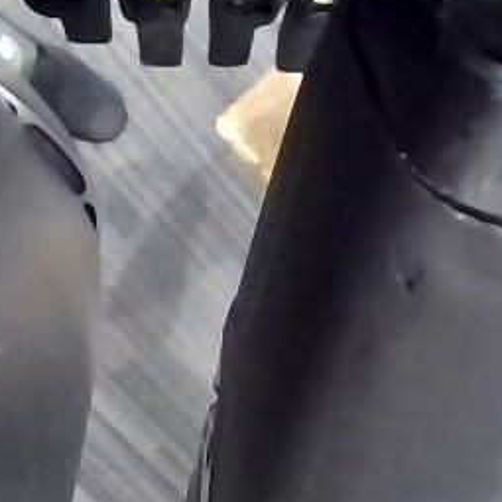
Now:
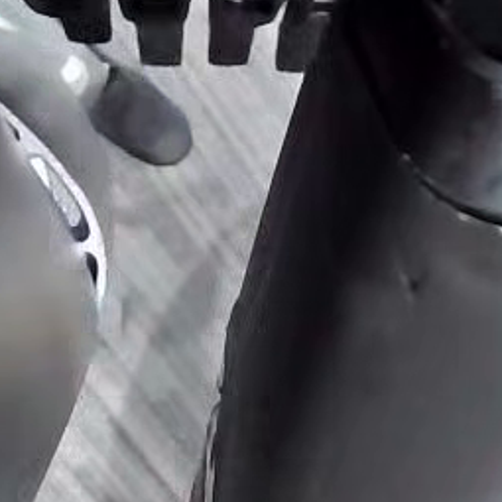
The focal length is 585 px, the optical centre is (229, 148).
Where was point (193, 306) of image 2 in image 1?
[145, 276]
